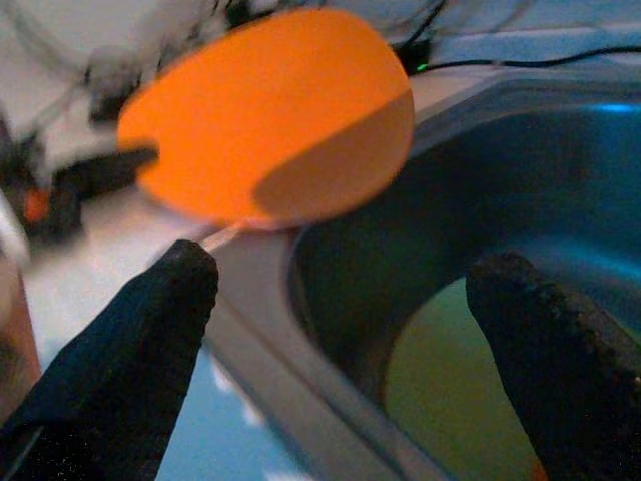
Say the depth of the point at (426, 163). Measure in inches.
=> 14.2 inches
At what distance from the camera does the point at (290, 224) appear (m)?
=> 0.287 meters
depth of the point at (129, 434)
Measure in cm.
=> 6.1 centimeters
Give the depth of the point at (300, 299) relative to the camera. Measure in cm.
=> 24.7 centimeters
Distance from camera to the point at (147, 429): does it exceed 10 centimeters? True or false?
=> False
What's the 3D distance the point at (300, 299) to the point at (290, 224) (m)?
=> 0.062 meters
